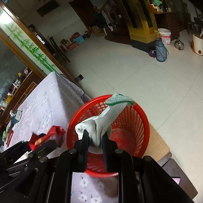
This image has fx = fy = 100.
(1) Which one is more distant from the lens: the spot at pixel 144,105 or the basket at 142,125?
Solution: spot at pixel 144,105
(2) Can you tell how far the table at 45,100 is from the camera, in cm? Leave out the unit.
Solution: 48.1
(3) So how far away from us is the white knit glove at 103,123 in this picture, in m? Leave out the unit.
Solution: 0.107
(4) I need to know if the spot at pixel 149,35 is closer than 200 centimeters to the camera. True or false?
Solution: true
